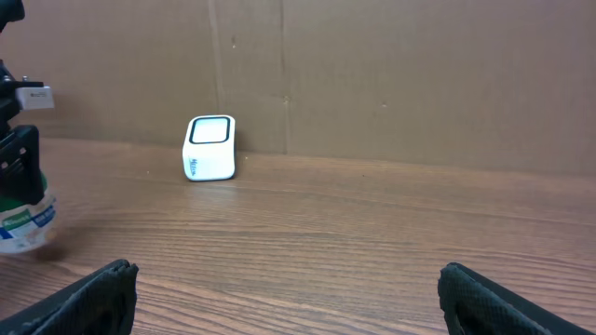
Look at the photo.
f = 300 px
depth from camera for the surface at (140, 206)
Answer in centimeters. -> 47.7
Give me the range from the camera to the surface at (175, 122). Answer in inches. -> 27.5
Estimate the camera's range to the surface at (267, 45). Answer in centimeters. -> 57.5
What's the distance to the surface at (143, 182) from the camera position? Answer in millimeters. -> 548
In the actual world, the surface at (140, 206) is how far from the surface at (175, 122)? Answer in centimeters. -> 27.7
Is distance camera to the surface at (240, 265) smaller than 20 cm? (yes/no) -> no
